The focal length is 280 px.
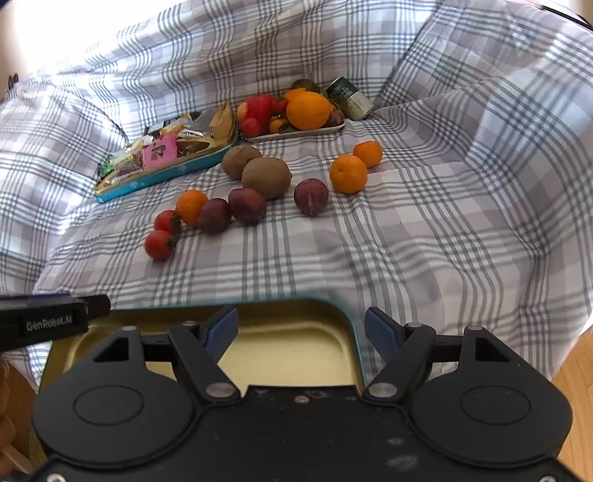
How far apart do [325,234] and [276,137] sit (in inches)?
10.06

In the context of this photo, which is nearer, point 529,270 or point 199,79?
point 529,270

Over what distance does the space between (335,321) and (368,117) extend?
43.5cm

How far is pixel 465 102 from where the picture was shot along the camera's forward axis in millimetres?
256

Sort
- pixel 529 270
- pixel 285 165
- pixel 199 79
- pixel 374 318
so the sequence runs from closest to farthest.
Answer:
pixel 374 318 < pixel 529 270 < pixel 285 165 < pixel 199 79

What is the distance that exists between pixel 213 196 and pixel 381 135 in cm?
28.3

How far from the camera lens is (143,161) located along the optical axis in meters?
0.419

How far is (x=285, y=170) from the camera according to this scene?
315mm

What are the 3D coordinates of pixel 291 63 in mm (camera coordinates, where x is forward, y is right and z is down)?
(480, -25, -367)

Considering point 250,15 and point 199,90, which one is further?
point 199,90

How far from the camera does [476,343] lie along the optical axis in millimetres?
75

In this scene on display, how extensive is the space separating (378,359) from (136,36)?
0.657 meters

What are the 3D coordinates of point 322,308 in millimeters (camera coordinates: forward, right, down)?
(218, 15, 52)

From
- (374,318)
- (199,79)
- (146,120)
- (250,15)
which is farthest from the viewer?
(146,120)

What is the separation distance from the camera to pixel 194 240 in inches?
11.87

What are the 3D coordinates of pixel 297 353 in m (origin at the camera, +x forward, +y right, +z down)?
(0.214, -0.005, 0.090)

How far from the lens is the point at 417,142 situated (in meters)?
0.388

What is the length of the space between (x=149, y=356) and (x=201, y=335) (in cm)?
2.1

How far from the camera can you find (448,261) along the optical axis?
226 millimetres

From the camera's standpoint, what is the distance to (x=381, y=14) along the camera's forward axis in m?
0.361

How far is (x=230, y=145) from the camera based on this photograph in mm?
424

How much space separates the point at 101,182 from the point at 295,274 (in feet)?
1.440
